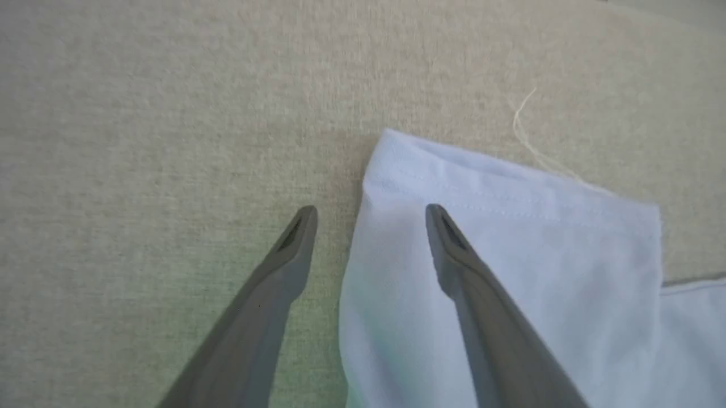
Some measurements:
Q: Guess how far point [209, 46] is from the lens. (in inches) Write numbers in words.
A: Five inches.
Q: Which would the camera see as farther away: point [375, 140] or point [637, 145]?
A: Point [637, 145].
Q: Need depth of point [437, 202] from the camera. (in inches) Write numbers in words.
A: Five inches.
Q: What is the depth value of point [424, 292]? (in inches) Write numbers in words.
A: Five inches.
Q: i need the depth for point [230, 83]
(in inches) Write numbers in words.
A: Five inches.
Q: Distance of point [312, 260] from camera < 9 inches? (Y/N)
A: Y.
